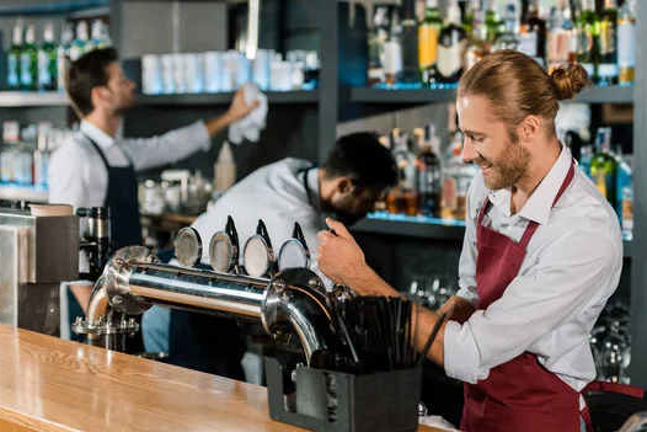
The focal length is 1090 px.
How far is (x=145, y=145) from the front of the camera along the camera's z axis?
4522 millimetres

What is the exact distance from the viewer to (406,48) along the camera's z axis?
3.80 meters

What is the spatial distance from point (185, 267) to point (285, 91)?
223 cm

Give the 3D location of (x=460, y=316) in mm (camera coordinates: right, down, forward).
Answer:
(295, 217, 2338)

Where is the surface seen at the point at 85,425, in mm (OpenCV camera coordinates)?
(-349, 307, 1602)

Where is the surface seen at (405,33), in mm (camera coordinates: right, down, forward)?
(286, -636, 3798)

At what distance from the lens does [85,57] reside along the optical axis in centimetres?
420

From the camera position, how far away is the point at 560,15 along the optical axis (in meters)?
3.37

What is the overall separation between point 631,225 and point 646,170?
22 cm

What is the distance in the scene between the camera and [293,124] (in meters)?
4.66

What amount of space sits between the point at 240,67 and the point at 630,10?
5.76 ft

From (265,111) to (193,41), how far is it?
77cm

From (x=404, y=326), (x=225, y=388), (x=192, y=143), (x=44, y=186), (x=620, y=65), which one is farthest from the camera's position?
(x=44, y=186)

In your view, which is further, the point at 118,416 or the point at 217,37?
the point at 217,37

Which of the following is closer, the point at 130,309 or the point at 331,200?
the point at 130,309

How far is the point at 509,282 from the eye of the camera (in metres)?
2.16

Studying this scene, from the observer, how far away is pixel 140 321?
143 inches

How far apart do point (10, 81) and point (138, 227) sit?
6.49 feet

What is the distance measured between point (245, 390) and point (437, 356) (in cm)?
38

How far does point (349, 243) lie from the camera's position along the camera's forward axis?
2.06m

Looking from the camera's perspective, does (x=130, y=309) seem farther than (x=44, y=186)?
No

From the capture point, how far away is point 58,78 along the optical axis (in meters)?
5.51

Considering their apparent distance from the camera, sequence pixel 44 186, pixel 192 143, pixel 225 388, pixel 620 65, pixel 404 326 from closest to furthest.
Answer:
1. pixel 404 326
2. pixel 225 388
3. pixel 620 65
4. pixel 192 143
5. pixel 44 186
